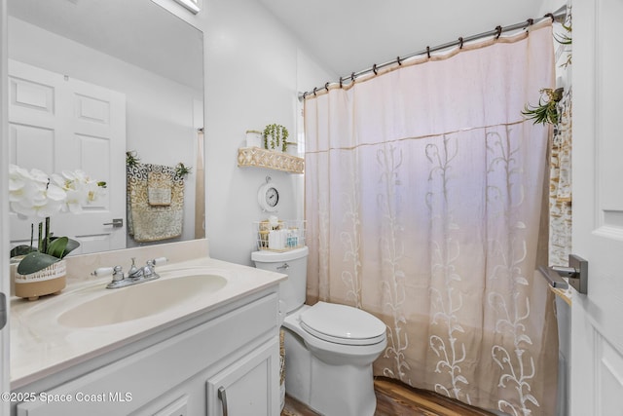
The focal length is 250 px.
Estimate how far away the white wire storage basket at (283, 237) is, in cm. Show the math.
Endpoints: (256, 235), (304, 235)
True size: about 31.9 cm
Apparent size = 304 - 256 = 48 px
Distance from the camera = focal length * true size / apparent size = 250 * 31.9 / 48 = 166.1 cm
